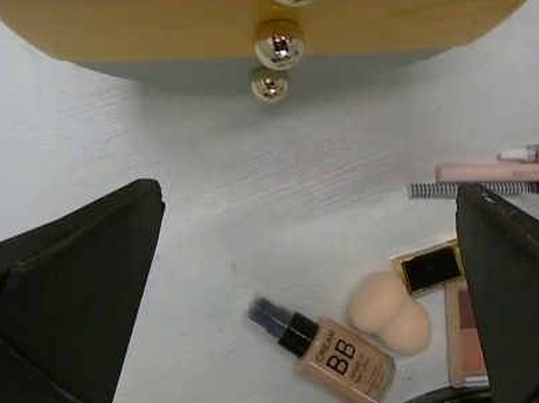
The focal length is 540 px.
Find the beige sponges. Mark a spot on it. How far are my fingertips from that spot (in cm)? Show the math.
Where the fingertips would meet: pixel (305, 194), depth ~ 14.9 cm
Beige sponges: pixel (390, 310), depth ~ 32.3 cm
Forward = object depth - fingertip depth = 32.3 - 14.9 = 17.4 cm
Right of the fingertips ~ 4.5 cm
Down from the fingertips ~ 9.0 cm
Straight-line distance = sqrt(forward**2 + right**2 + down**2) = sqrt(17.4**2 + 4.5**2 + 9.0**2) = 20.1 cm
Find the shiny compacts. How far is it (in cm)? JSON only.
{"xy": [431, 269], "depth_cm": 34.2}
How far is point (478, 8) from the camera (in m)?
0.225
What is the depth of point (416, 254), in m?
0.346
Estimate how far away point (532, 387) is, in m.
0.094
